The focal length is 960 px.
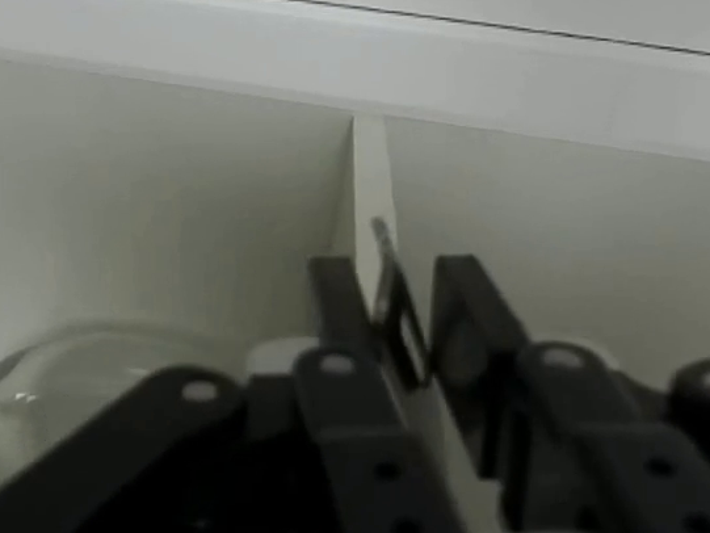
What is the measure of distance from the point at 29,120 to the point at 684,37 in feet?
1.138

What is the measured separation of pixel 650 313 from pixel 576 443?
1.007 ft

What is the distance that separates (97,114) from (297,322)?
119 millimetres

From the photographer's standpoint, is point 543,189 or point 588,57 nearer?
point 543,189

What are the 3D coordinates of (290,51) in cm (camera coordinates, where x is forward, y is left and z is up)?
(52.1, 3.6, 11.8)

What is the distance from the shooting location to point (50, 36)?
1.688ft

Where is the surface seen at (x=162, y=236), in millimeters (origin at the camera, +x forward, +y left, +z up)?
(378, 77, 12)

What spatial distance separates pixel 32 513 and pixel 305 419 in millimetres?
34

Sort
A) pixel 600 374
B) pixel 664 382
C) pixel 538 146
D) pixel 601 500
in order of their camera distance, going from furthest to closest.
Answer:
pixel 664 382 → pixel 538 146 → pixel 600 374 → pixel 601 500

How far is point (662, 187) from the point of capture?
376 mm

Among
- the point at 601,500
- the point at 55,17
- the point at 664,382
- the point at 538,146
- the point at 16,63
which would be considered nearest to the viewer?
the point at 601,500

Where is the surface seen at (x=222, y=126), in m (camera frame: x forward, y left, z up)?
(0.355, 0.050, 0.052)

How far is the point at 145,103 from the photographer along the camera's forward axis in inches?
13.75

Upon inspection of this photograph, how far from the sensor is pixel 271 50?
0.520 metres

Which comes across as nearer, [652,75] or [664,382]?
[664,382]

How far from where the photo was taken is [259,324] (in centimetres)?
40.2

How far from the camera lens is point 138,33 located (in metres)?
0.515

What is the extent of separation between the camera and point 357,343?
5.38 inches

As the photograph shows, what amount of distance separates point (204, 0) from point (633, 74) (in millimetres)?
232

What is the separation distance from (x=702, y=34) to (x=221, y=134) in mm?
292

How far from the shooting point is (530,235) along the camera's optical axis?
383 mm

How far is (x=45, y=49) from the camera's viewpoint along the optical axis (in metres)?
0.518

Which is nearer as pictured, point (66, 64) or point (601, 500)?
point (601, 500)
